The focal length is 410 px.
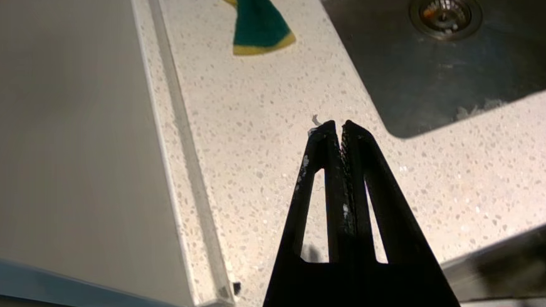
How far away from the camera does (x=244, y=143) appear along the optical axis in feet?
1.080

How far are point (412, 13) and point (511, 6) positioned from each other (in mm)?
157

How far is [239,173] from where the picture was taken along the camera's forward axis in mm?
318

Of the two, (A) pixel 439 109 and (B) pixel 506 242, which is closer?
(B) pixel 506 242

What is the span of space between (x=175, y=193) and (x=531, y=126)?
0.281 m

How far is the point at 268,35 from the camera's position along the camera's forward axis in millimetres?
376

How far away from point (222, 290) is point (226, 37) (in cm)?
22.1

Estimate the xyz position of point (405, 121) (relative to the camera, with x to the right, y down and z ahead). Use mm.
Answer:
(184, -44, 559)

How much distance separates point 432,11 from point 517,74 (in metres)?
0.167

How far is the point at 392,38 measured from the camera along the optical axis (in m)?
0.627

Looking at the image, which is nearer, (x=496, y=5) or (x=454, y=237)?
(x=454, y=237)

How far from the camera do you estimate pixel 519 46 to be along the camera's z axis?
0.589 m

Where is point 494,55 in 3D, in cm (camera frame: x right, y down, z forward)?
(33.1, -14.7, 59.0)

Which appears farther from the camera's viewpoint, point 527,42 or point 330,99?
point 527,42

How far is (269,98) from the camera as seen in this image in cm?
34.7

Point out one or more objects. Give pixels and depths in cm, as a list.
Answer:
- sponge (257, 14): 38.7 cm

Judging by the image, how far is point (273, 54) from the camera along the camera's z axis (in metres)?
0.366

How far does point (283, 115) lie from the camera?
338 millimetres
